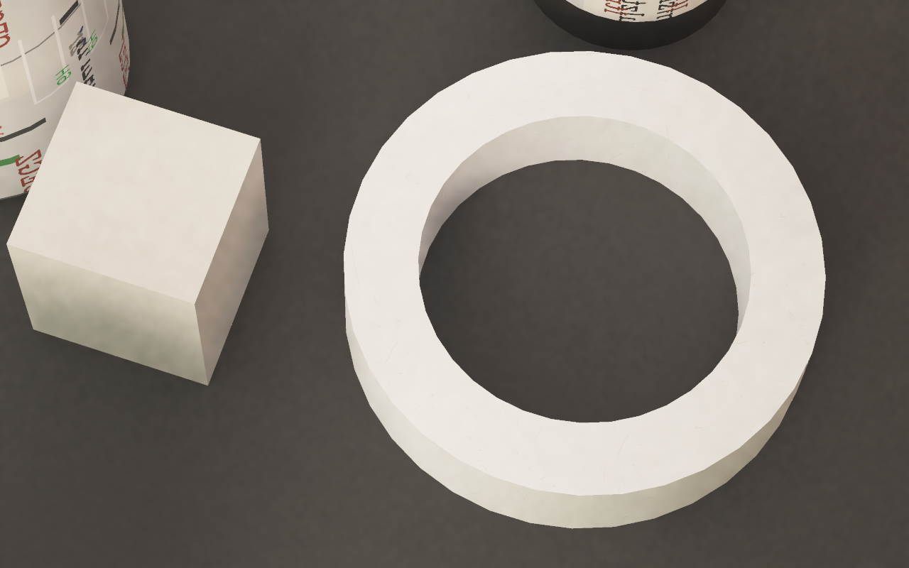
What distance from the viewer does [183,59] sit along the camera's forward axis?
26.50 inches

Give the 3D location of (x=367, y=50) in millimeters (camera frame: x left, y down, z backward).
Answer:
(21, -57, -675)

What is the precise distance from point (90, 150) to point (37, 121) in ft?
0.078

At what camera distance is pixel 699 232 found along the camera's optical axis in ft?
2.161

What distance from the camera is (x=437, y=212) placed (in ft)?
2.114

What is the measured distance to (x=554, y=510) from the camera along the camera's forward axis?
61.9cm

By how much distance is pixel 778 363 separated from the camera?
0.621 metres

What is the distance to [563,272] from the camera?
2.145 feet

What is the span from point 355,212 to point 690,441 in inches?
3.66

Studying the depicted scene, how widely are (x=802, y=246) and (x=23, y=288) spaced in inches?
6.98

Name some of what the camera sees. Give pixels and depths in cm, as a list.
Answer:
- block (140, 232): 60.0 cm

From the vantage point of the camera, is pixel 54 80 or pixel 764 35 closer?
pixel 54 80

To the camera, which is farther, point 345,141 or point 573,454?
point 345,141

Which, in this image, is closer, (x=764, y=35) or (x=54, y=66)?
(x=54, y=66)

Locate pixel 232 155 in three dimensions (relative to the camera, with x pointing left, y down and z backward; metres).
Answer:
(0.049, -0.028, -0.608)

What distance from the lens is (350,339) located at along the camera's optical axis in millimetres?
636

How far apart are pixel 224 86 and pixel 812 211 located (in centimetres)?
14.6

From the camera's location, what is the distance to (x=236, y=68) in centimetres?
67.2
